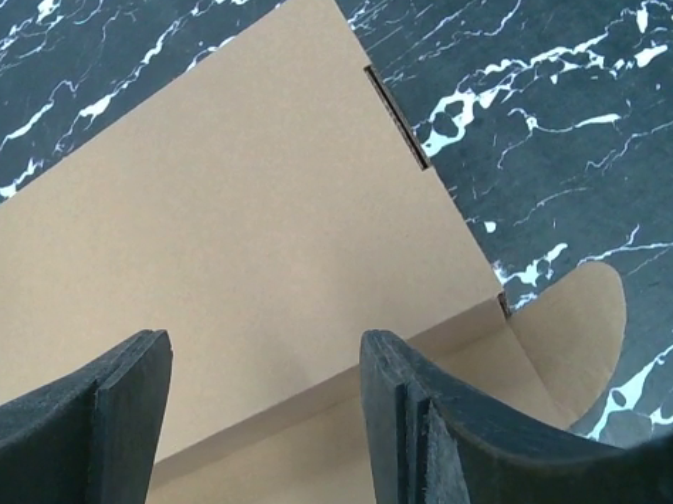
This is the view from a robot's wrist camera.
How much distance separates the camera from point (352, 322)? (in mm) approximately 233 mm
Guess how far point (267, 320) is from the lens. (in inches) approximately 9.6 in
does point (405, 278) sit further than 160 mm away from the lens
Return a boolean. true
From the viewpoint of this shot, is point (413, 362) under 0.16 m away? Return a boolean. true
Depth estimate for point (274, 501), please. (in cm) approximately 28.5 cm
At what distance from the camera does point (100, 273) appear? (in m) approximately 0.281 m
